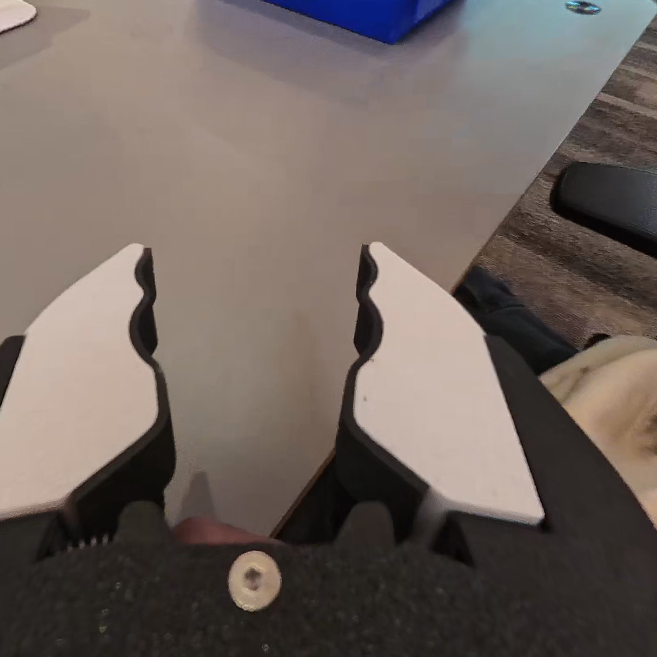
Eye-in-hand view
Question: The grey table @ column 192, row 124 from the spot at column 617, row 378, distance (cm)?
Answer: I get 34.5 cm.

Question: how much deeper in the frame is the spot at column 655, row 89 than the spot at column 90, row 92
Measure in cm.
Answer: Depth difference is 154.2 cm.

Question: Verify: the grey table @ column 192, row 124 has smaller depth from the camera than the spot at column 592, row 196.
Answer: Yes.

Question: Tell me which of the spot at column 252, row 319 and the spot at column 617, row 378 is more distant from the lens.
Answer: I think the spot at column 617, row 378.

Question: Tell me if the spot at column 484, row 536 is beyond 3 cm from the camera.
Answer: Yes.

Question: Check whether the distance from the camera to the spot at column 351, row 296 is below 60 cm.
Answer: Yes.

